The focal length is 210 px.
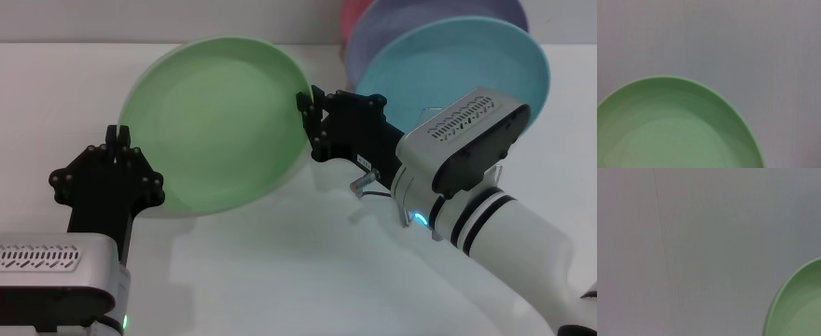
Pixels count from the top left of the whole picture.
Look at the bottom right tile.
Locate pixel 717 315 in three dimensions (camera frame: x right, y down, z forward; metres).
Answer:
(0.023, 0.134, 0.454)

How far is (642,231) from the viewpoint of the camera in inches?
18.10

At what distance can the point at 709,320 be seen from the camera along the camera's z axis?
45.5 centimetres

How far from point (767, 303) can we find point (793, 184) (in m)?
0.252

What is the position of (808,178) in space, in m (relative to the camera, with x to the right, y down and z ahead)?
(0.209, -0.154, 0.440)

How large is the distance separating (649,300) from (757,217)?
0.291 metres

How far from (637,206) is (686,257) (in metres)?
0.153

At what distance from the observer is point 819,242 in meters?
0.441

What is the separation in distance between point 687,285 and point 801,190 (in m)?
0.307

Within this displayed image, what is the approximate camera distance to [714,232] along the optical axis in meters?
0.451

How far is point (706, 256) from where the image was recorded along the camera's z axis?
1.485 feet

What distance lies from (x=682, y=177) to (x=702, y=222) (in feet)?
0.345

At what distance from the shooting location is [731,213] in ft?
1.471

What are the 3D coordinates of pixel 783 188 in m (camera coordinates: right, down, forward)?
(0.157, -0.133, 0.442)

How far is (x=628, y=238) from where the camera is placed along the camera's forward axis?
461 millimetres

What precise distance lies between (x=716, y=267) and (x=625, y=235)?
207 mm

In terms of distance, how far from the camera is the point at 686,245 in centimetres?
45.5

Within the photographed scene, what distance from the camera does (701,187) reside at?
0.451 meters
